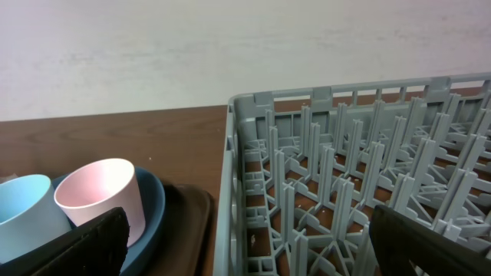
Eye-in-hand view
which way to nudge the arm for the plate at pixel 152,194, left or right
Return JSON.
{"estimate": "left"}

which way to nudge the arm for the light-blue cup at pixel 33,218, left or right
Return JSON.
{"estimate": "left"}

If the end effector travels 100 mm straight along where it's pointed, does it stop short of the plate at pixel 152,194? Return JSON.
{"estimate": true}

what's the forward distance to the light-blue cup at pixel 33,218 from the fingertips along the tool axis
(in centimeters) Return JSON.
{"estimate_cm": 10.4}

